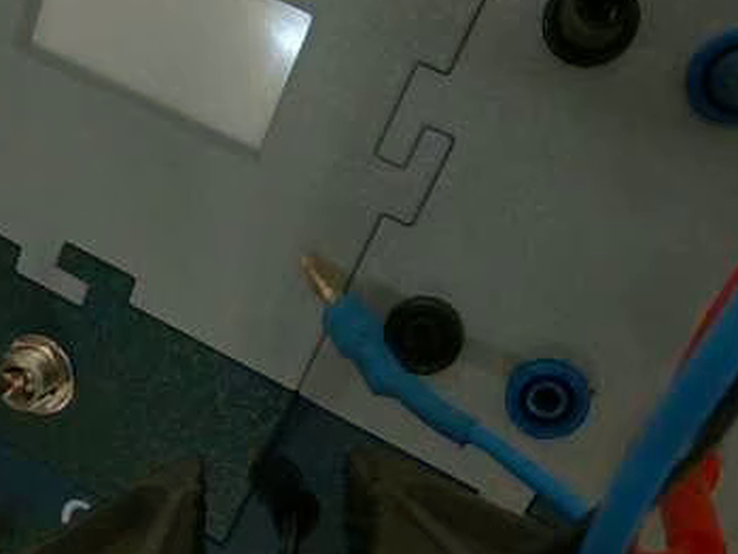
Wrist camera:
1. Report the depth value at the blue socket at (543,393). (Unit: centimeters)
16.1 centimeters
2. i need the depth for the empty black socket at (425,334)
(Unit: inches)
6.3 inches
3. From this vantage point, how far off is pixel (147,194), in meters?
0.167 meters
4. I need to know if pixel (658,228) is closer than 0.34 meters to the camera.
yes
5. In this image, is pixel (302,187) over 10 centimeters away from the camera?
yes
